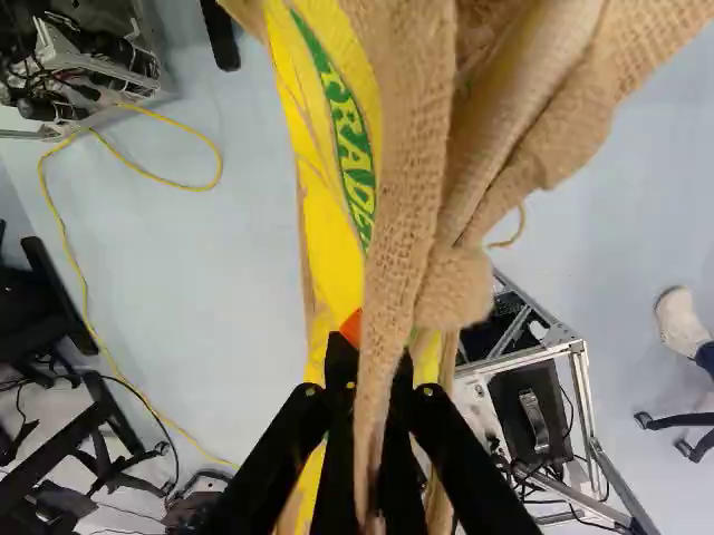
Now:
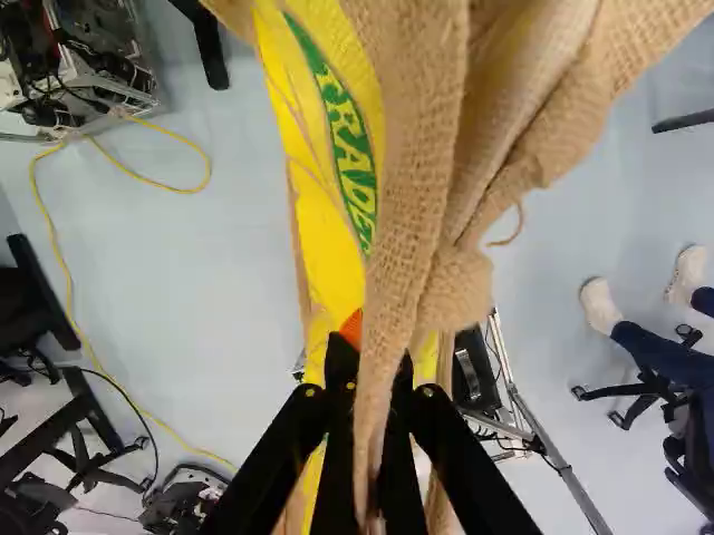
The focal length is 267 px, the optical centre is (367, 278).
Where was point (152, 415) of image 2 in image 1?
[171, 421]
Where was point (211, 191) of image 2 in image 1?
[223, 188]
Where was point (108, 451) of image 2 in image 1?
[130, 455]
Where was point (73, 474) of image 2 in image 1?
[94, 478]
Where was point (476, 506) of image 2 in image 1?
on the gripper
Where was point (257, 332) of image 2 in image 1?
[275, 342]
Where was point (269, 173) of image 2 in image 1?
[286, 166]
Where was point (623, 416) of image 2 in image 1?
[692, 446]
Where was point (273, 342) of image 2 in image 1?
[292, 353]
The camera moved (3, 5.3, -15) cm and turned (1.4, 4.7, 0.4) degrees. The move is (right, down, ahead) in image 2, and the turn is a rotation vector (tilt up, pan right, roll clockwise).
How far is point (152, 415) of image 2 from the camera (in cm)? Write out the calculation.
In image 1: (171, 421)
Lens distortion: small
Without the rotation = (171, 421) rotated by (-1.4, -4.7, -0.4) degrees = (133, 441)
Parallax in y = 441 - 415 = 26 px
Pixels from centre = 441 - 278 = 163 px
Depth = (focal length · move down - pixels from centre · move ahead) / parallax = (267 · 5.3 - 163 · (-15)) / 26 = (1415.1 - (-2445)) / 26 = 3860.1 / 26 = 148.5 cm
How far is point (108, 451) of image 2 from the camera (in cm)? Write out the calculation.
In image 1: (130, 455)
Lens distortion: too large to triangulate
Depth ≈ 150.0 cm
